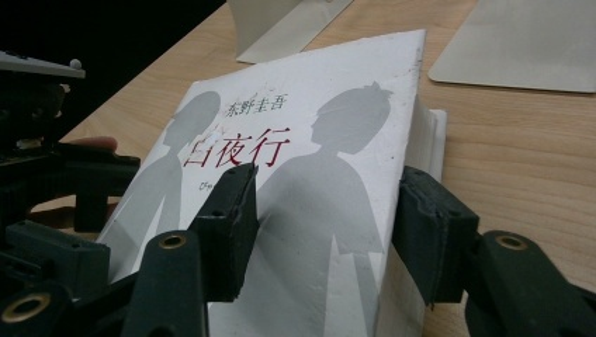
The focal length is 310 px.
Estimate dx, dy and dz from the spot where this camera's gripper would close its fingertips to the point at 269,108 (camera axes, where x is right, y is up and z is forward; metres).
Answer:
(-0.021, 0.032, 0.018)

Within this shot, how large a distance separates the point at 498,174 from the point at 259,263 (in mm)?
119

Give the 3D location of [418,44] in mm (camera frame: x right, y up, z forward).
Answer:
(46, 47, 116)

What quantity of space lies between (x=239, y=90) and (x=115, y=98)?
0.402 m

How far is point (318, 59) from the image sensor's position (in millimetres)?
141

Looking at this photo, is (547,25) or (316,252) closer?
(316,252)

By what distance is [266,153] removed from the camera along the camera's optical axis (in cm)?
11.1

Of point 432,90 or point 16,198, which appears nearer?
point 16,198

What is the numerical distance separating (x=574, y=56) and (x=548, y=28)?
32mm

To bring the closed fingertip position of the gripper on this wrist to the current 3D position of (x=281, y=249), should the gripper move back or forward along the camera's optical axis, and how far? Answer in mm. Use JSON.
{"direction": "back", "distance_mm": 27}

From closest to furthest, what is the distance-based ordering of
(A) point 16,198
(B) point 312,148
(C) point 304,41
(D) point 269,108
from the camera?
1. (B) point 312,148
2. (D) point 269,108
3. (A) point 16,198
4. (C) point 304,41

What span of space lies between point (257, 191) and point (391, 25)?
0.225 m

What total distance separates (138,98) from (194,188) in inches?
14.19

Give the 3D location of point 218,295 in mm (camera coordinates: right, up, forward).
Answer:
(-17, -28, 68)

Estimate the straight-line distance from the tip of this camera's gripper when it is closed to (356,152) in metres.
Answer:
0.026

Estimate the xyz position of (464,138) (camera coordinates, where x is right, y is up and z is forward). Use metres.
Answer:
(0.088, 0.016, 0.160)

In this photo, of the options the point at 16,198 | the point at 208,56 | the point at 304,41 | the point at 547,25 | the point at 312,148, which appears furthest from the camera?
the point at 208,56

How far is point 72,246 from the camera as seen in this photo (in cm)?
10.3

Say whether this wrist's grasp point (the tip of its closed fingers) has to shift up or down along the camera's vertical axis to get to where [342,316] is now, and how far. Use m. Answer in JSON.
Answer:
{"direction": "down", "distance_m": 0.027}

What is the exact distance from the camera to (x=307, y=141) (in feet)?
0.333

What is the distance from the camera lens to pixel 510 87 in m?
0.166

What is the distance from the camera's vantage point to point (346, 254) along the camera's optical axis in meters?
0.077

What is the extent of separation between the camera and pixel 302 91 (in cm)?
12.4

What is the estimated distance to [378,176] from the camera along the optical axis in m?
0.084

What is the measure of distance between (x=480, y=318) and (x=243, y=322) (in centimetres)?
5.4

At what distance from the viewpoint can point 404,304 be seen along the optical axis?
0.298 feet

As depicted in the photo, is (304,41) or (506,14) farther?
(304,41)
